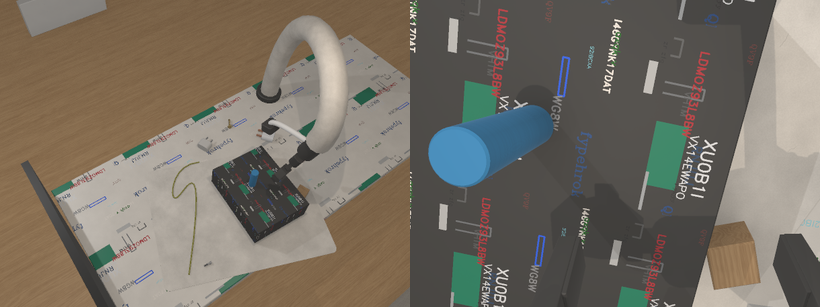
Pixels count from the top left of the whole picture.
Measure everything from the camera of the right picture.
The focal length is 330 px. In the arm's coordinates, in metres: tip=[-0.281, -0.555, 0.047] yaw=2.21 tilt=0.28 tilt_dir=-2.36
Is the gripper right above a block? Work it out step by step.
Block: at (733, 257)
Where the gripper would land: (676, 205)
Offset right in the picture ~ 0.041 m
Offset up in the picture ~ -0.053 m
Picture right, in the arm's axes = (cos(yaw), sin(yaw)) = (cos(2.21), sin(2.21)) = (-0.597, 0.803)
Picture up, in the arm's axes = (-sin(yaw), cos(yaw)) = (-0.803, -0.597)
Move = offset right * picture right + offset up * picture up = 0.041 * (-0.597, 0.803) + (-0.053) * (-0.803, -0.597) = (0.018, 0.065) m
New position = tip + move = (-0.281, -0.555) + (0.018, 0.065) = (-0.263, -0.490) m
Length of the move = sqrt(0.018**2 + 0.065**2) = 0.067 m
Lined up (within 0.02 m)? 0.067 >= 0.02, so no
